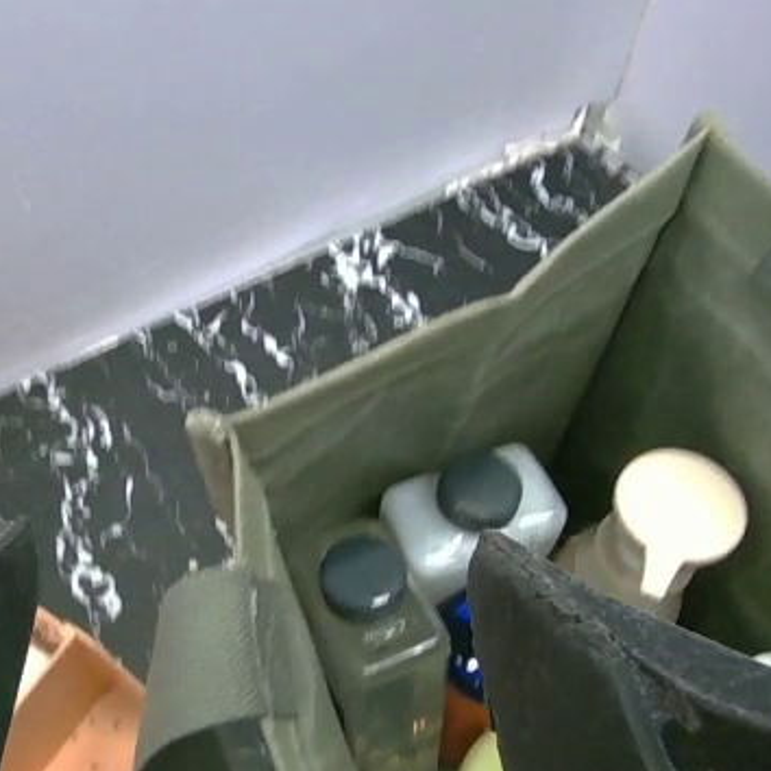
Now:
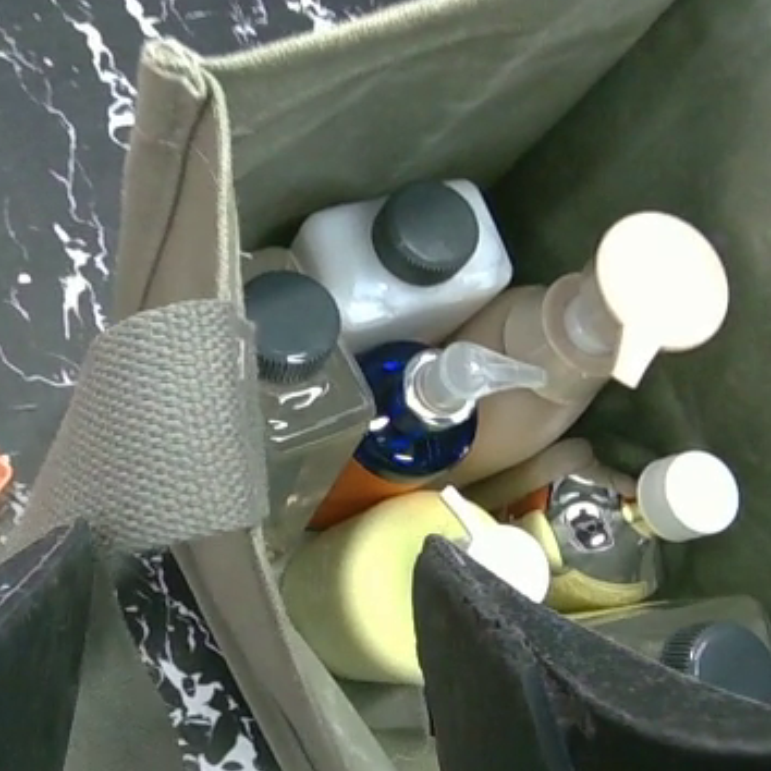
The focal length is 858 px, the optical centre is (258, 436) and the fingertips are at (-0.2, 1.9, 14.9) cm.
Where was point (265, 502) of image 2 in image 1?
[285, 699]
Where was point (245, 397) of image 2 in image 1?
[257, 626]
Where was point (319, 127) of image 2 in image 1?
[350, 433]
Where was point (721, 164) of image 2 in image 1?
[712, 406]
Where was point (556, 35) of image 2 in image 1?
[511, 345]
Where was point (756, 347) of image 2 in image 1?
out of view
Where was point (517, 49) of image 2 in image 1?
[478, 360]
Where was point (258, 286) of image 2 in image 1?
[341, 550]
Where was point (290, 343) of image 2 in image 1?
[368, 591]
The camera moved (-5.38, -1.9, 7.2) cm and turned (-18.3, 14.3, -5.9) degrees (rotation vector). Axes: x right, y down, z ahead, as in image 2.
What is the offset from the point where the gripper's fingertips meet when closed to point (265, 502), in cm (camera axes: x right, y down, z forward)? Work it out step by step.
In image 1: (285, 699)
Lens distortion: small
With the camera's turn undone = (285, 699) rotated by (18.3, -14.3, 5.9) degrees = (57, 410)
Parallax in x = 57 - 265 = -208 px
Pixels from centre = 57 - 258 = -201 px
Depth = (focal length * move right - pixels from centre * move ahead) / parallax = (858 * (-5.38) - (-201) * 7.2) / (-208) = (-4616.04 - (-1447.2)) / (-208) = -3168.84 / (-208) = 15.2 cm
Right of the camera = (x - centre x) * depth / focal length = (265 - 258) * 15.2 / 858 = 0.1 cm
Down from the camera = (y - centre y) * depth / focal length = (502 - 436) * 15.2 / 858 = 1.2 cm
From the fingertips = (right, down, depth) - fingertips = (0.1, 1.2, 15.2) - (-0.2, 1.9, 14.9) = (0.3, -0.7, 0.3) cm
Would closing now pinch that exact spot? maybe
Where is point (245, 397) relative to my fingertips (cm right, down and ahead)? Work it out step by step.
In image 1: (257, 626)
Lens distortion: small
With the camera's turn undone = (257, 626) rotated by (18.3, -14.3, 5.9) degrees = (33, 337)
Parallax in x = 33 - 245 = -212 px
Pixels from centre = 33 - 258 = -225 px
Depth = (focal length * move right - pixels from centre * move ahead) / parallax = (858 * (-5.38) - (-225) * 7.2) / (-212) = (-4616.04 - (-1620)) / (-212) = -2996.04 / (-212) = 14.1 cm
Right of the camera = (x - centre x) * depth / focal length = (245 - 258) * 14.1 / 858 = -0.2 cm
Down from the camera = (y - centre y) * depth / focal length = (397 - 436) * 14.1 / 858 = -0.6 cm
From the fingertips = (right, down, depth) - fingertips = (-0.2, -0.6, 14.1) - (-0.2, 1.9, 14.9) = (0.0, -2.5, -0.8) cm
Would closing now pinch that exact spot? no
